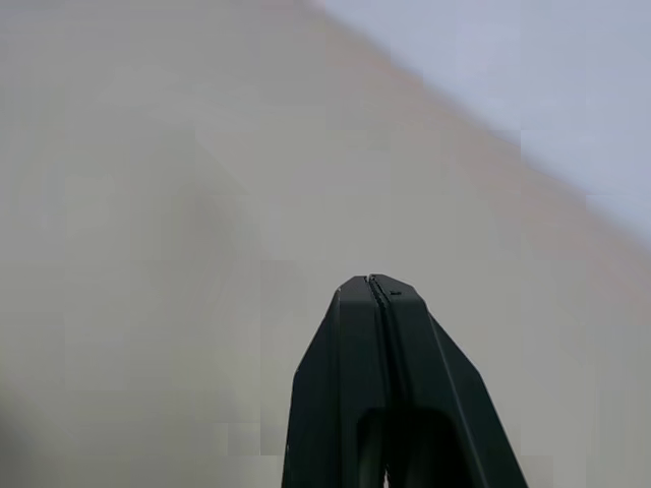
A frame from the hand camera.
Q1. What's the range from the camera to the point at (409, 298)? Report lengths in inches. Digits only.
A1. 3.1

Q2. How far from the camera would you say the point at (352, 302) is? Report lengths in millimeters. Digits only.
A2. 76

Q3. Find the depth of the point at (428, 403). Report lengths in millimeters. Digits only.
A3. 59

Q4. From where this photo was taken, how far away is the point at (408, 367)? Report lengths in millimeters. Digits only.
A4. 63

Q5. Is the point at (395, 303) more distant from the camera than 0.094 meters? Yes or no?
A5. no

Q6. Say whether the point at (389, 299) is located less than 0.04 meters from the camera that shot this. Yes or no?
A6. no

